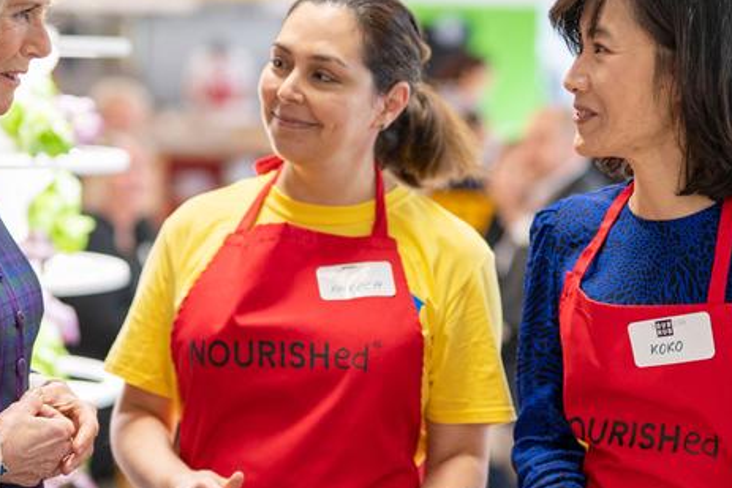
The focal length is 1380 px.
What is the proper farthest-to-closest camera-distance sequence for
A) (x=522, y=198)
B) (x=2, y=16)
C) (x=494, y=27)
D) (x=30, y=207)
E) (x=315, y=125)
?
(x=494, y=27)
(x=522, y=198)
(x=30, y=207)
(x=315, y=125)
(x=2, y=16)

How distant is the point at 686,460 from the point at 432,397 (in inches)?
19.0

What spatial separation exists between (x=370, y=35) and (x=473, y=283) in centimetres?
44

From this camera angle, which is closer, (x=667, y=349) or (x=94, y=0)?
(x=667, y=349)

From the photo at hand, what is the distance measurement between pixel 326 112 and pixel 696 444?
0.79 m

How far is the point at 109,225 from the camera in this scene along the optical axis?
19.4 ft

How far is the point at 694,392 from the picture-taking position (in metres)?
1.87

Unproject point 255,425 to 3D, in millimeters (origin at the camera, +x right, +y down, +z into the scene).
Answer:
(-175, 288, 2180)

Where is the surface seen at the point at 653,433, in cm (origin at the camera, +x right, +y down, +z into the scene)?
(39, 26, 190)

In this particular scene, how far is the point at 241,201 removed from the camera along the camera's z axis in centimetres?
234

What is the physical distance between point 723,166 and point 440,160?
654mm

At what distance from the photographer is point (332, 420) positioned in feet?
7.09

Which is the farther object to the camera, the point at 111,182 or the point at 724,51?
the point at 111,182

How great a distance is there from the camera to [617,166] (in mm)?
2154

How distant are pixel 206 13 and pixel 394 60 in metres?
4.82

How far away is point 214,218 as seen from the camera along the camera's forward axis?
7.59ft

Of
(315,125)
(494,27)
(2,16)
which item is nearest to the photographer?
(2,16)

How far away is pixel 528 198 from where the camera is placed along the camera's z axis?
18.9ft

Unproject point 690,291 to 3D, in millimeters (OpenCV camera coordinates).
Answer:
(440, 65, 1900)

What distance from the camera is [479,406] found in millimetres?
2224

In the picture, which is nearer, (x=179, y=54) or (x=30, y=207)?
(x=30, y=207)

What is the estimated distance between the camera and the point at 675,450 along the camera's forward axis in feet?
6.21

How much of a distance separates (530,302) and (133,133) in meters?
4.73
